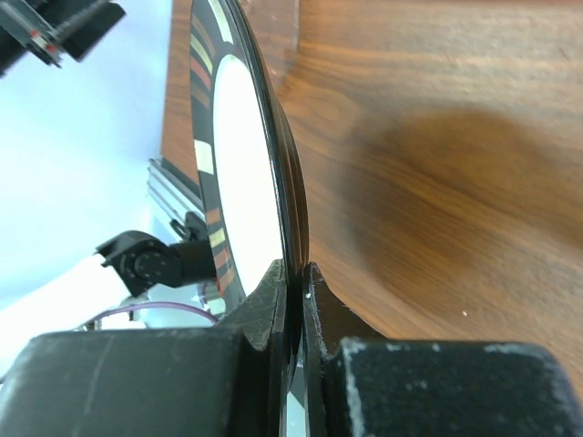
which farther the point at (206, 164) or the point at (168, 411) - the point at (206, 164)
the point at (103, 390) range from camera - 3.1 cm
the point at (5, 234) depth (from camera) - 61.8 cm
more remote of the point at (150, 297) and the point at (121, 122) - the point at (150, 297)
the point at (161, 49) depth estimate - 63.2 cm
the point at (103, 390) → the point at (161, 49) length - 72.0 cm
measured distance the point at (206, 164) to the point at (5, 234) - 56.3 cm
